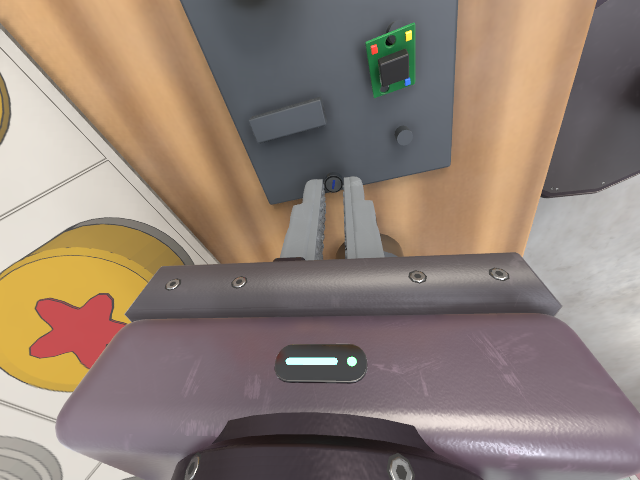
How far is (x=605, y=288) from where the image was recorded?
4.458 feet

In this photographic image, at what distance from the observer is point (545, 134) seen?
0.16 metres

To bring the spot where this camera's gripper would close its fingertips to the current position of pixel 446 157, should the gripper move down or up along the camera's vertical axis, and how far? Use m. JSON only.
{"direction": "up", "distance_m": 0.024}

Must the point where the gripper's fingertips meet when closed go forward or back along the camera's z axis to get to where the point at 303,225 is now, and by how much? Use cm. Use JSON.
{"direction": "back", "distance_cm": 4.4}

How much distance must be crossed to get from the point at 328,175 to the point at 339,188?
1.0 centimetres

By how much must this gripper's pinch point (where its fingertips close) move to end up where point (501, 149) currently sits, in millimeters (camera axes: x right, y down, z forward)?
(109, -29, 6)

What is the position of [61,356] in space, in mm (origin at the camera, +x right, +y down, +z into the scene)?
(-161, 73, 161)

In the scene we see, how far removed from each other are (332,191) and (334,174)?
0.035 ft

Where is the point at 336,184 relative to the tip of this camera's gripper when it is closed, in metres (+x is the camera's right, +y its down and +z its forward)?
(0.001, -0.004, -0.005)

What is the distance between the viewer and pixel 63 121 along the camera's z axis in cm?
15.6

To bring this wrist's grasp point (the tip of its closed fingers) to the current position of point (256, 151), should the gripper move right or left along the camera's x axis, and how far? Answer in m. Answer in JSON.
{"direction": "left", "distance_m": 0.051}

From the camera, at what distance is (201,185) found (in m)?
0.19

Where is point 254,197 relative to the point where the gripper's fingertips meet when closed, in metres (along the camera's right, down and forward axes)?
(-0.059, -0.003, 0.037)

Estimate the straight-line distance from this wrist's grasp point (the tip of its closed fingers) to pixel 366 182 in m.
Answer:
0.03

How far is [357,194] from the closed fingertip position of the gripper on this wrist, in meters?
0.03

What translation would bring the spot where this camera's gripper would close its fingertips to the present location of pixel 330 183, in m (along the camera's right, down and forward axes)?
(-0.003, -0.005, -0.005)

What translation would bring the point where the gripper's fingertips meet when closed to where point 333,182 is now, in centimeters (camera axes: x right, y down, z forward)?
(-0.1, -0.5, -0.6)

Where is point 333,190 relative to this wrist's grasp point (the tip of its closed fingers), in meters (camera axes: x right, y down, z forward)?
(-0.001, -0.001, -0.003)

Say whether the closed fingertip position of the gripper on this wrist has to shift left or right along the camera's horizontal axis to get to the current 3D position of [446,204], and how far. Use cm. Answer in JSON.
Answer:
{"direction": "right", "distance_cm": 8.6}
